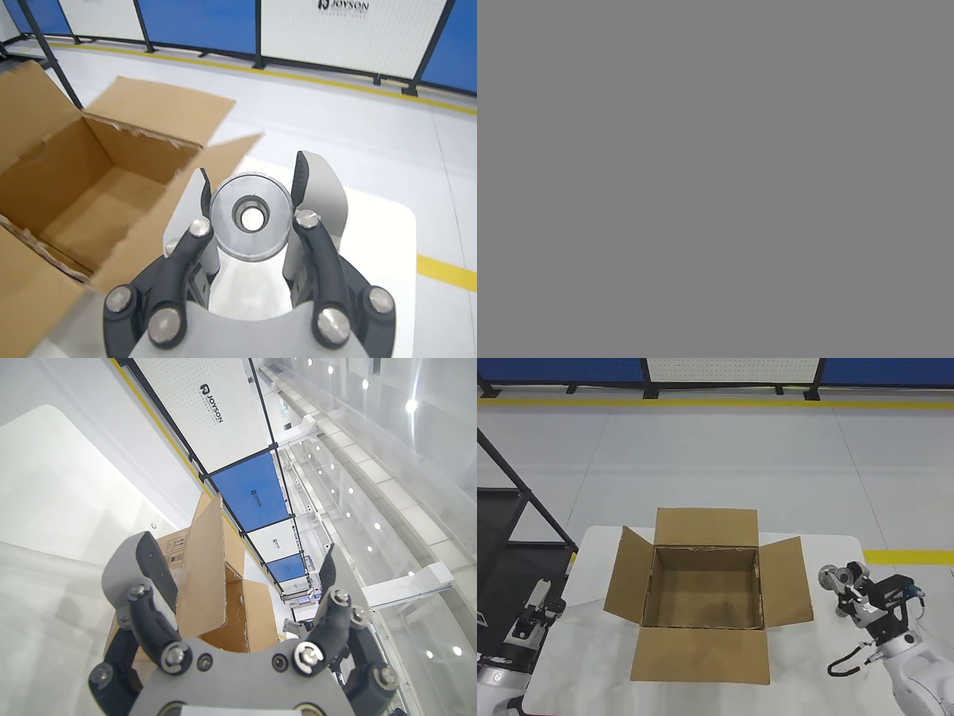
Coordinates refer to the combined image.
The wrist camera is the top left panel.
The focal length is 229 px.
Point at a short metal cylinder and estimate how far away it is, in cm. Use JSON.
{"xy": [228, 213], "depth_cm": 11.2}
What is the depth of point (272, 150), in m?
1.500
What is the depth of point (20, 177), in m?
0.377
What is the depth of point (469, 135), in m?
1.615
